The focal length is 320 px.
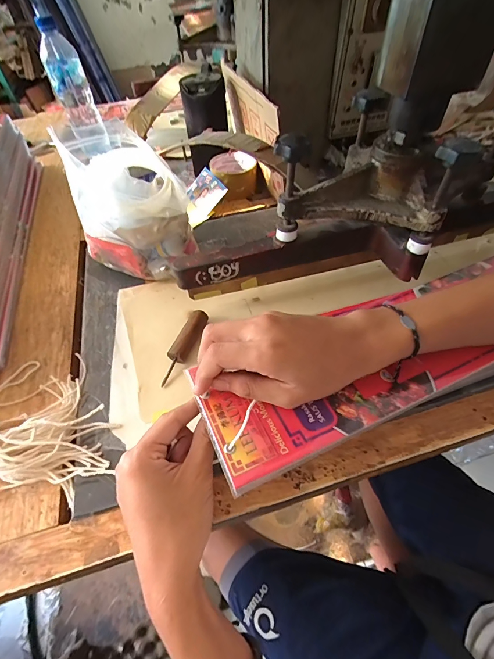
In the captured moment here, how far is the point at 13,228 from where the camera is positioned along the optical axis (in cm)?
49.8

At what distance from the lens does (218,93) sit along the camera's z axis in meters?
0.54

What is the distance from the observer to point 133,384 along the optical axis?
342 millimetres

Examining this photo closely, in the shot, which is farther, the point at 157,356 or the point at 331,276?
the point at 331,276

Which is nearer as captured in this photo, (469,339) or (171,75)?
(469,339)

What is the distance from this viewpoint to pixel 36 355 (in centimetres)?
37.9

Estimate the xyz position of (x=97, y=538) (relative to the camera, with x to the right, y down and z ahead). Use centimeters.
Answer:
(-11.9, 16.7, 25.9)

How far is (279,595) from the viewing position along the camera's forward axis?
44.8cm

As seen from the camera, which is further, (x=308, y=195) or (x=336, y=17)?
(x=336, y=17)

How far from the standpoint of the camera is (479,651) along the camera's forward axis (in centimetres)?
35.0

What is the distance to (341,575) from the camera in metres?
0.49

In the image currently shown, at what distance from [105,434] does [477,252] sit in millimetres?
539

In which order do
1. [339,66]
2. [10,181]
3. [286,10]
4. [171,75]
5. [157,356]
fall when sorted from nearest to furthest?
[157,356]
[286,10]
[339,66]
[10,181]
[171,75]

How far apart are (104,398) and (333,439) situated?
0.23 m

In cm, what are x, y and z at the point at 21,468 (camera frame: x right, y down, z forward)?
(-19.2, 11.8, 27.6)

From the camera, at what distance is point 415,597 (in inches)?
17.29

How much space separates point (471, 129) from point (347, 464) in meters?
0.86

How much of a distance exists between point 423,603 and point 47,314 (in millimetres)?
623

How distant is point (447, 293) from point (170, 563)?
29.6 centimetres

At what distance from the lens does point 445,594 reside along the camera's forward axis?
443 millimetres

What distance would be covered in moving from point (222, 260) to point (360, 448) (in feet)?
0.75

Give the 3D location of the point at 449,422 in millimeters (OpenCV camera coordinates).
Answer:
(193, 89, 309)

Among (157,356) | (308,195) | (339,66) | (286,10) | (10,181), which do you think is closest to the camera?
(308,195)
